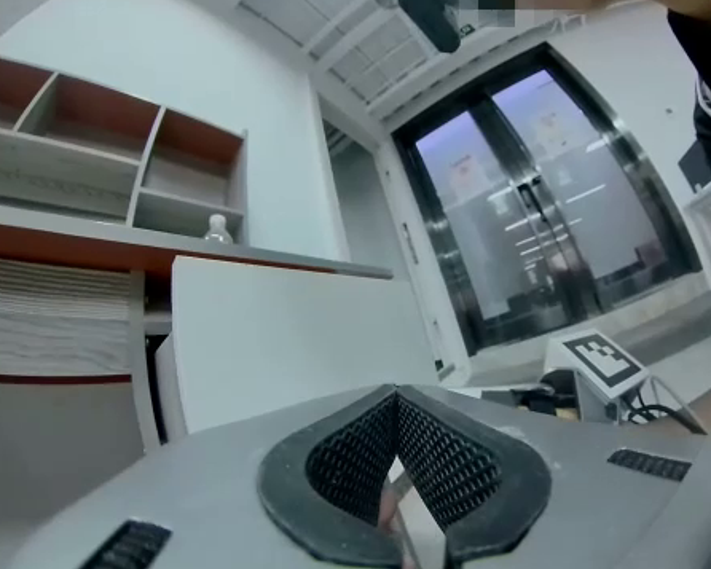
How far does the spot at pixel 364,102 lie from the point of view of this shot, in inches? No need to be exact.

80 inches.

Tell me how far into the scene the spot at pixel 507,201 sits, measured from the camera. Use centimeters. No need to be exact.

164 centimeters.

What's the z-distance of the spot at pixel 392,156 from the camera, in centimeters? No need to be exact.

201 centimeters.

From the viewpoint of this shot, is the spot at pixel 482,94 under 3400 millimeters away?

Yes.

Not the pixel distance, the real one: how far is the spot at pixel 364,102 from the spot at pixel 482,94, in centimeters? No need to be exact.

118 centimeters.

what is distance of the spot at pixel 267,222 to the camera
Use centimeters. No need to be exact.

78 centimeters.

